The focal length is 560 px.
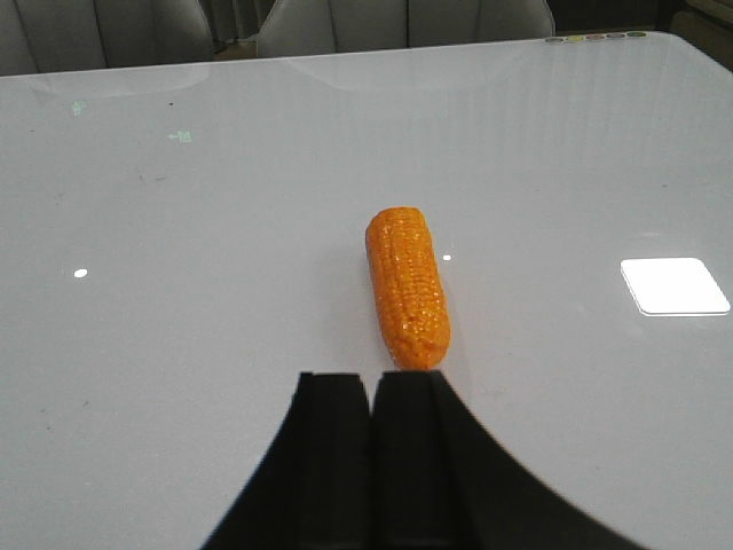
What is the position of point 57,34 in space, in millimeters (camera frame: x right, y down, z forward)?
(-600, -447, 1120)

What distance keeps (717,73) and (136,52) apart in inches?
39.43

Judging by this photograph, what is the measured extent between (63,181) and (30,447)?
33.5 cm

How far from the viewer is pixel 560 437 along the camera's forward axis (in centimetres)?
27.8

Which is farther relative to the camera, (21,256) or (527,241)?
(21,256)

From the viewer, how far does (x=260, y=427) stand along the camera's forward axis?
0.30 m

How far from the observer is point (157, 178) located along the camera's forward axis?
54.8cm

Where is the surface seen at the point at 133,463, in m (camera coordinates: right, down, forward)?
(-0.115, 0.101, 0.285)

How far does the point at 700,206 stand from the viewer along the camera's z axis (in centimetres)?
43.2

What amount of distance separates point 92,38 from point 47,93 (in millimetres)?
419

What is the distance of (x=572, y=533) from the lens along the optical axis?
7.0cm

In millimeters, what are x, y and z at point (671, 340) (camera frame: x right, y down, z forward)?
(176, 45, 324)

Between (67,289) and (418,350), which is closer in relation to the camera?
(418,350)

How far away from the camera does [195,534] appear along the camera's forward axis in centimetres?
25.2

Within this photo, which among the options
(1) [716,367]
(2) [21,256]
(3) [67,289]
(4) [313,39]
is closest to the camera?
(1) [716,367]

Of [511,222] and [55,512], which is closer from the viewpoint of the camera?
[55,512]

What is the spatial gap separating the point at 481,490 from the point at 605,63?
755 millimetres

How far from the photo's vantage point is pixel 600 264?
385mm

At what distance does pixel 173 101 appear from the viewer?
28.57 inches

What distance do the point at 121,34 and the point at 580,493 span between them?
3.886 feet

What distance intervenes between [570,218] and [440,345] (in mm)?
196

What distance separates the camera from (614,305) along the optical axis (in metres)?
0.35

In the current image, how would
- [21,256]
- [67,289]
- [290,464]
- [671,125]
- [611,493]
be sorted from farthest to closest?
1. [671,125]
2. [21,256]
3. [67,289]
4. [611,493]
5. [290,464]
